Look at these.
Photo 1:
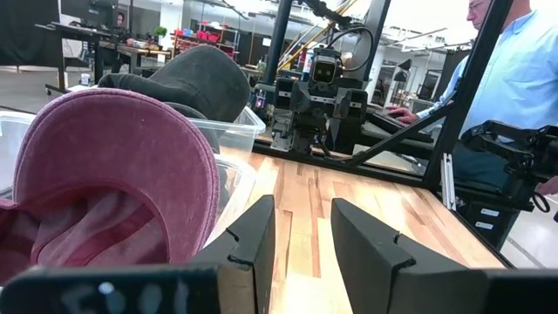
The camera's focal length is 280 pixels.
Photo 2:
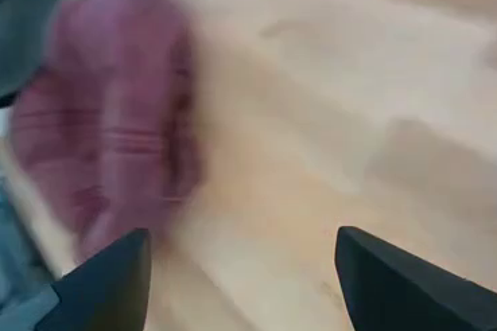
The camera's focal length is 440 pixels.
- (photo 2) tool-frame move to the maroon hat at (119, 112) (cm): 6.1 to the left, 0.7 up, 14.0 forward
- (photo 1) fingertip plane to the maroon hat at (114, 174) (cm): 9.5
